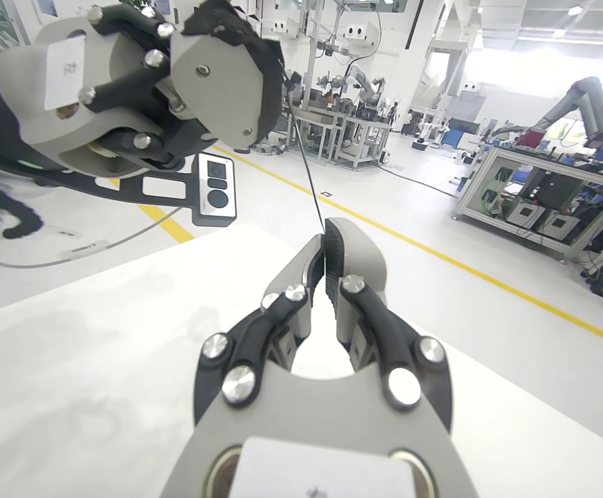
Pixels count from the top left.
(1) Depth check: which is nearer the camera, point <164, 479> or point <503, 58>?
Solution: Point <164, 479>
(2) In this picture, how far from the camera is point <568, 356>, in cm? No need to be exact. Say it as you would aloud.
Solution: One hundred twenty centimetres
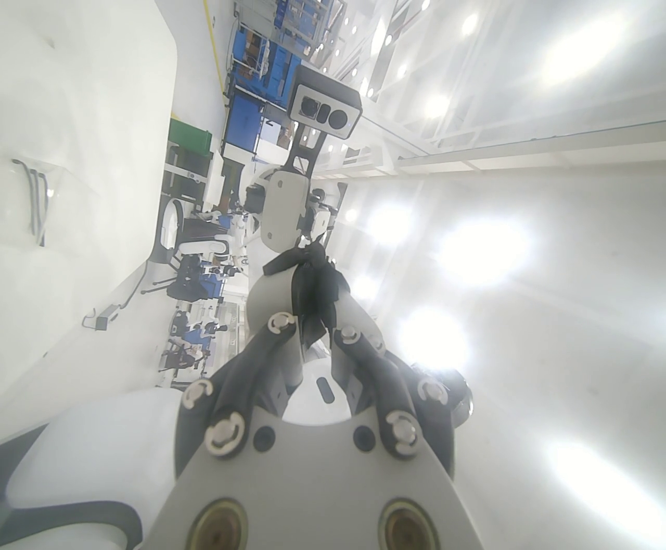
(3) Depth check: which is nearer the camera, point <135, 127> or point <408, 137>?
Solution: Point <135, 127>
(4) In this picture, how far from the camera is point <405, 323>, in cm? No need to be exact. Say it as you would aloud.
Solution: Seven hundred thirty centimetres
